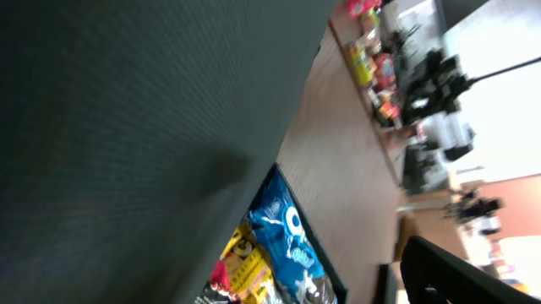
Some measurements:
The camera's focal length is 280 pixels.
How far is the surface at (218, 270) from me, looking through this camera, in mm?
213 mm
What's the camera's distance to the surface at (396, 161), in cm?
99.0 cm
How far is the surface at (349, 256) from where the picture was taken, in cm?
51.0 cm
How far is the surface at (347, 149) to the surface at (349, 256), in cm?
23.3 cm
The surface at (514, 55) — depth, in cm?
254.5 cm
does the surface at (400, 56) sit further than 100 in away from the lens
no
